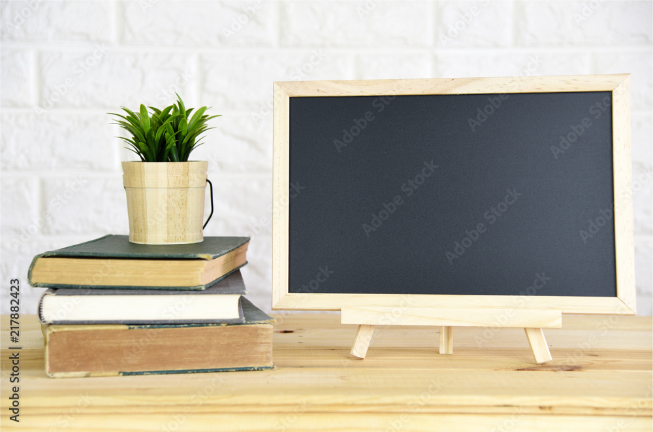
Give me the depth of the wooden plant pot. Use inches.
=> Approximately 26.4 in
Would you say point (111,210) is behind the green hardcover book at (159,346), depth-wise, from the camera's view?
=> Yes
Relative to the camera, is point (241,194) nearer than the blackboard at (452,194)?
=> No
What's the distance to the stack of books from the camera position, in inches?
=> Approximately 24.1 in
What is the distance between the camera and the wooden frame of blackboard at (455,89), in inches?
=> Approximately 25.8 in
depth of point (505,140)
Use inches.
=> Approximately 25.9 in
Determine whether point (31,48) or the wooden easel is closer to the camera.
=> The wooden easel
